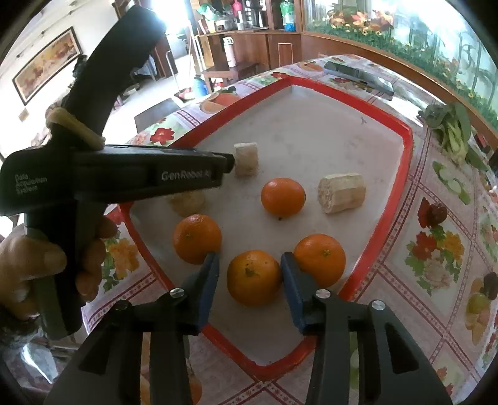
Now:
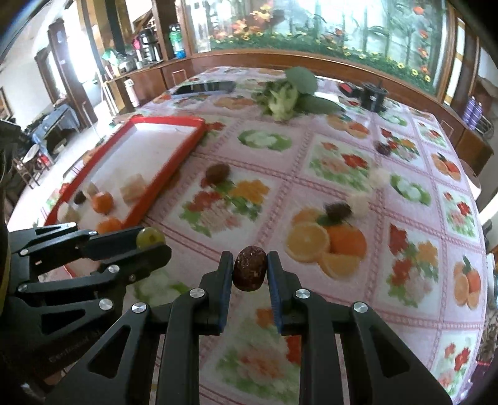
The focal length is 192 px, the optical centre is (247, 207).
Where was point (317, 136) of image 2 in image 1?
[480, 197]
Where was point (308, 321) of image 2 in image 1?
on the gripper
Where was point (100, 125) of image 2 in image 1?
[181, 77]
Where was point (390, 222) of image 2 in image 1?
out of view
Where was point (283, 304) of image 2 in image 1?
on the gripper
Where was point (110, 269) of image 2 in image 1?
moved
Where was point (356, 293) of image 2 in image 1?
out of view
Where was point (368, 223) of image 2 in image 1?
out of view
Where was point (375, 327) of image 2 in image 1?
on the gripper
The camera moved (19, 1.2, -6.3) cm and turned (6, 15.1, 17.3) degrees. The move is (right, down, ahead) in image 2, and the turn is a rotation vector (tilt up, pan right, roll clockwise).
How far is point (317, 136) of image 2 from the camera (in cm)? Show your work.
In image 1: (480, 197)
Lens distortion: too large to triangulate
Estimated depth ≈ 27.9 cm
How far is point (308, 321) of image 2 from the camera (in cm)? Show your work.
In image 1: it moves with the camera, so can't triangulate
Estimated depth ≈ 6.1 cm
